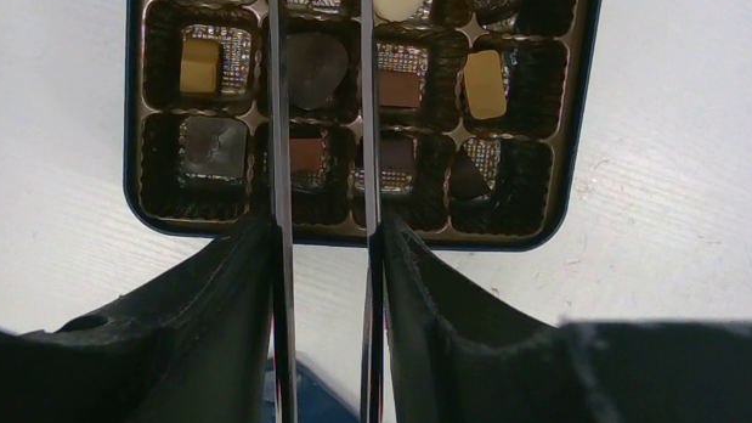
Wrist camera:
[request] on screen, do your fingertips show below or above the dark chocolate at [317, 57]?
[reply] below
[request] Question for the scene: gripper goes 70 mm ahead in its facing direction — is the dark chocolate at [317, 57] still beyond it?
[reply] yes
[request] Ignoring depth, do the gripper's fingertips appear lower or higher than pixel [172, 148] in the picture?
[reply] lower
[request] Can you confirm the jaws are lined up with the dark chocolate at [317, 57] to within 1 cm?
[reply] no
